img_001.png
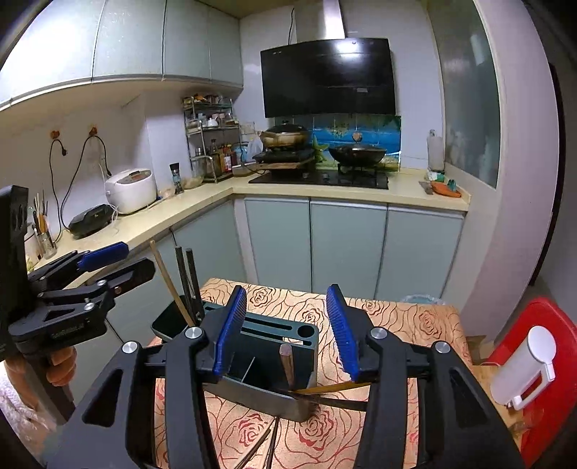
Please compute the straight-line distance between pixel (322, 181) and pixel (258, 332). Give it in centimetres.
around 96.5 cm
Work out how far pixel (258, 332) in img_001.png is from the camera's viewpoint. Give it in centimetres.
around 23.5 cm
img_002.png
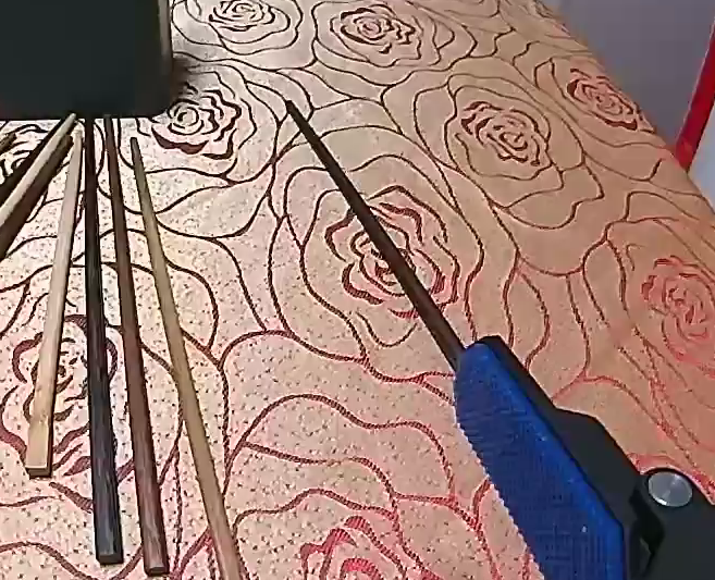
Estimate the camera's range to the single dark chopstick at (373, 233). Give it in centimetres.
around 29.4 cm
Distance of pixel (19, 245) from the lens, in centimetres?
around 26.3 cm
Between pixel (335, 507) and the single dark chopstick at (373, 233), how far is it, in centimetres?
around 12.9 cm
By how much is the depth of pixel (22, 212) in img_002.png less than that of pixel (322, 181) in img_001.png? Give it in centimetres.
81.9 cm
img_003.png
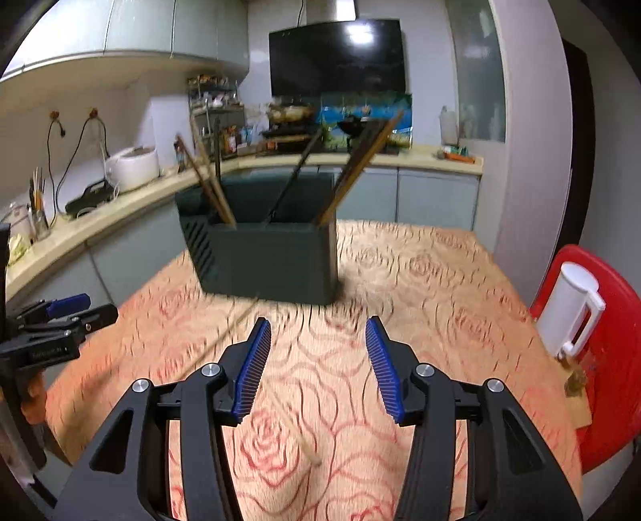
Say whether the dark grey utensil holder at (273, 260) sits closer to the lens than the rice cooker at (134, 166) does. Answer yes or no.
yes
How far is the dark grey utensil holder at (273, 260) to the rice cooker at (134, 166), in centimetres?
around 105.3 cm
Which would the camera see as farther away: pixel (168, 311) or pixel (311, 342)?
pixel (168, 311)
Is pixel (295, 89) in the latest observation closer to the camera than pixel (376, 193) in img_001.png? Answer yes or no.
no
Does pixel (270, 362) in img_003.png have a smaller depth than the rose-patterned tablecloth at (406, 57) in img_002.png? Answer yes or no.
yes
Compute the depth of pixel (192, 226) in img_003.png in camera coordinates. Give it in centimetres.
around 29.9 cm
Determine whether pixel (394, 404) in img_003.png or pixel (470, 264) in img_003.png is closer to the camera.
pixel (394, 404) in img_003.png
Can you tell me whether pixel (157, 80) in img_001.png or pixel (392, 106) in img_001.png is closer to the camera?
pixel (157, 80) in img_001.png
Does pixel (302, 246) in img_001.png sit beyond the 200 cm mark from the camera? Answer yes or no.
no
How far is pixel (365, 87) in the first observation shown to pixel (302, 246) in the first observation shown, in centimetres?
around 101.5 cm
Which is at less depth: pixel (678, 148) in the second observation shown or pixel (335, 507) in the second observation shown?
pixel (335, 507) in the second observation shown
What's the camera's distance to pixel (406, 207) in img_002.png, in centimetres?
around 31.3 cm
